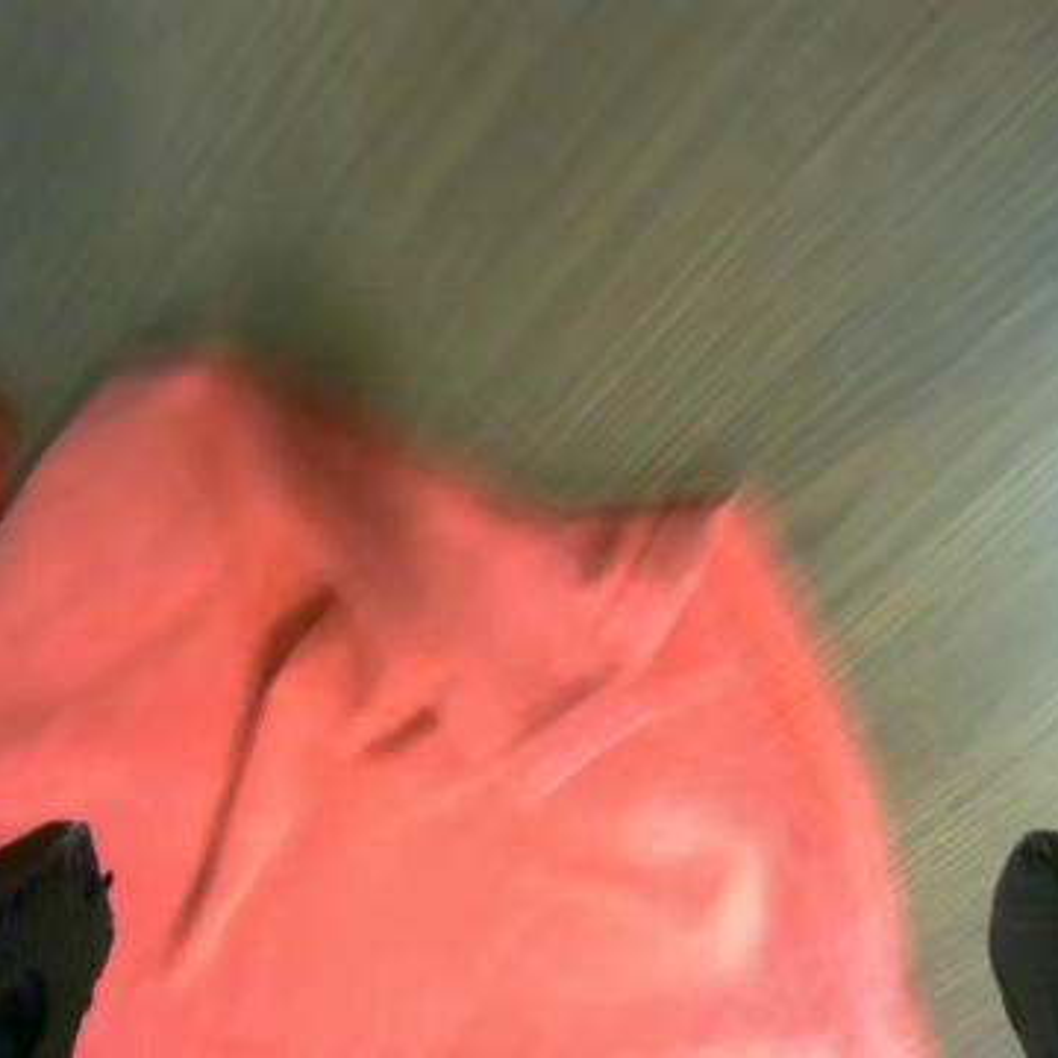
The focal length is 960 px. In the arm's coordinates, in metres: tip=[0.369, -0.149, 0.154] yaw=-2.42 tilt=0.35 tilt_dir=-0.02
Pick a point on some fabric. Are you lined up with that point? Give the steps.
Fabric: pixel (430, 724)
Spot straight below the gripper: (714, 543)
Offset right in the picture ≈ -0.081 m
Offset up in the picture ≈ -0.060 m
Picture right, in the arm's axes = (cos(yaw), sin(yaw)) = (cos(-2.42), sin(-2.42)) = (-0.751, -0.661)
Picture up, in the arm's axes = (-sin(yaw), cos(yaw)) = (0.661, -0.751)
Move = offset right × picture right + offset up × picture up = -0.081 × (-0.751, -0.661) + (-0.060) × (0.661, -0.751) = (0.021, 0.099) m
New position = tip + move = (0.369, -0.149) + (0.021, 0.099) = (0.390, -0.050) m
Distance to move = √(0.021² + 0.099²) = 0.101 m
Lined up (within 0.02 m)? 0.101 ≥ 0.02, so no
